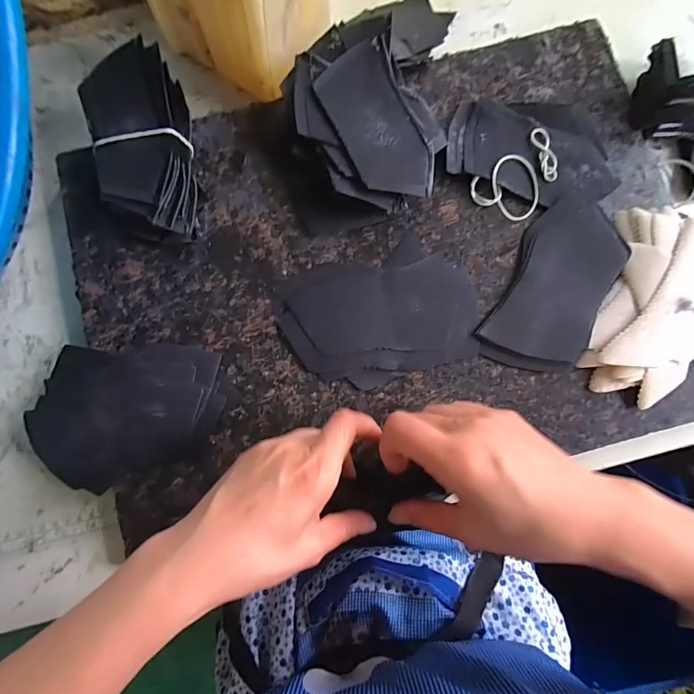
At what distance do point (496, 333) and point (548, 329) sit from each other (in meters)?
0.040

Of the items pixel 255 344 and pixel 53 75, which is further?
pixel 53 75

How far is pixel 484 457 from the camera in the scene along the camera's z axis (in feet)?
0.738

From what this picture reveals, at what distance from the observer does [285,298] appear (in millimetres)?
332

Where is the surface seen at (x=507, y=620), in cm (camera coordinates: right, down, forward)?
(14.7, 25.0, 37.0)

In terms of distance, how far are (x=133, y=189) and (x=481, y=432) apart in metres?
0.300

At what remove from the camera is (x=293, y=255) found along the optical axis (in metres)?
0.339

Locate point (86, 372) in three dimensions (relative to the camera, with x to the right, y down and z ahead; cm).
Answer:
(-21.0, 2.1, 32.6)

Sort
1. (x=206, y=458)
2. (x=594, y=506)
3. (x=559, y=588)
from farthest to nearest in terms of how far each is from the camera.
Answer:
(x=559, y=588), (x=206, y=458), (x=594, y=506)

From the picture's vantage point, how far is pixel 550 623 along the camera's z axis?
0.388 meters

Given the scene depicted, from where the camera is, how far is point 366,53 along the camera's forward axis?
0.322 meters

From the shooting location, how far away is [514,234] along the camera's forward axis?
13.36 inches

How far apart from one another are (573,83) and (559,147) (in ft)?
0.223

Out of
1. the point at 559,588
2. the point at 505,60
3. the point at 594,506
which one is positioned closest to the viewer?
the point at 594,506

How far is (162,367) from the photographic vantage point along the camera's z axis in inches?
12.63

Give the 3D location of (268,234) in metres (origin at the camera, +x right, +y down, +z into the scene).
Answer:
(-0.066, -0.095, 0.342)

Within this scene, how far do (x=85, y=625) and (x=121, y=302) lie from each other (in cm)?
22.7

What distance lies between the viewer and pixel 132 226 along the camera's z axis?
324mm

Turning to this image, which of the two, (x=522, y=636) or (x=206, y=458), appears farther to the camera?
(x=522, y=636)

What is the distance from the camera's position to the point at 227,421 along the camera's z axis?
321 millimetres

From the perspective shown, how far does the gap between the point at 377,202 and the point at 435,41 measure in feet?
0.578

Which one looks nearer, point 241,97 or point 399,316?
point 399,316

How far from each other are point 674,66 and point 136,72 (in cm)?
42.7
